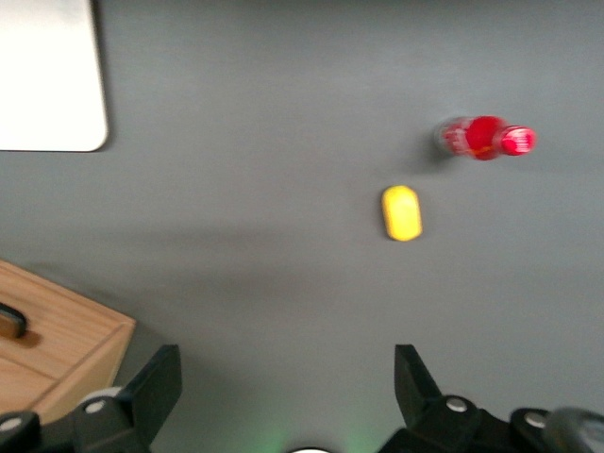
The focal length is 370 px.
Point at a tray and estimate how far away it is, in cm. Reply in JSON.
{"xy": [51, 80], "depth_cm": 51.2}
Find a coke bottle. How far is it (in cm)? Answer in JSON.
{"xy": [484, 138], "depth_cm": 37.8}
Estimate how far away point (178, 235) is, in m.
0.57
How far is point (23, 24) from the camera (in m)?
0.49
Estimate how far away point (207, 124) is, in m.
0.52
